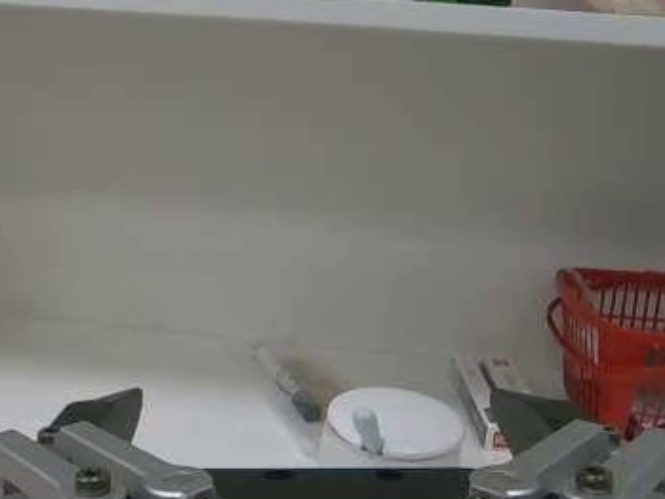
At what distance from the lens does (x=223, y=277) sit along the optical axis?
79.2 cm

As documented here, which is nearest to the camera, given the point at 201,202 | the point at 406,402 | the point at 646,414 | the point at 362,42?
the point at 406,402

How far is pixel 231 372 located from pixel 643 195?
43.9 centimetres

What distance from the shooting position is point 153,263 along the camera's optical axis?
31.13 inches

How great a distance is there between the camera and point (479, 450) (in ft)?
2.060

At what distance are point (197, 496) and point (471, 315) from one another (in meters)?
0.686

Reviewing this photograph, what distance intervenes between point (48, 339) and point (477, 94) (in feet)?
1.626

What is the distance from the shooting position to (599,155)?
74.7 cm

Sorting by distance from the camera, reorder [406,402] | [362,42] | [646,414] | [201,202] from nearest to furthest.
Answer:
[406,402]
[646,414]
[362,42]
[201,202]

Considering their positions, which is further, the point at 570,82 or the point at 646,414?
the point at 570,82

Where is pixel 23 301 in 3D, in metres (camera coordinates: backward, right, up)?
(-0.807, -0.340, -0.058)

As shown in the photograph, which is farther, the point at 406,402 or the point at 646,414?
the point at 646,414

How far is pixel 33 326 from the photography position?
0.783 metres

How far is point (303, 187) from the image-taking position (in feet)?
2.505

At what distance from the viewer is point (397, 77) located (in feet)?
2.399

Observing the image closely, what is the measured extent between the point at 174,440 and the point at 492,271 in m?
0.367

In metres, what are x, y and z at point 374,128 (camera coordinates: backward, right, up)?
(-0.746, 0.041, 0.120)

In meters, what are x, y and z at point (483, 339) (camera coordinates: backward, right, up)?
(-0.802, 0.157, -0.095)

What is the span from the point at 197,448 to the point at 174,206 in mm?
279

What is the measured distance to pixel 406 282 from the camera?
78.8 centimetres

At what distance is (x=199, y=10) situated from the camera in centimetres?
49.1

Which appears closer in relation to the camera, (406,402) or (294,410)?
(406,402)

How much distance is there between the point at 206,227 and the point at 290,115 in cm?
14.7
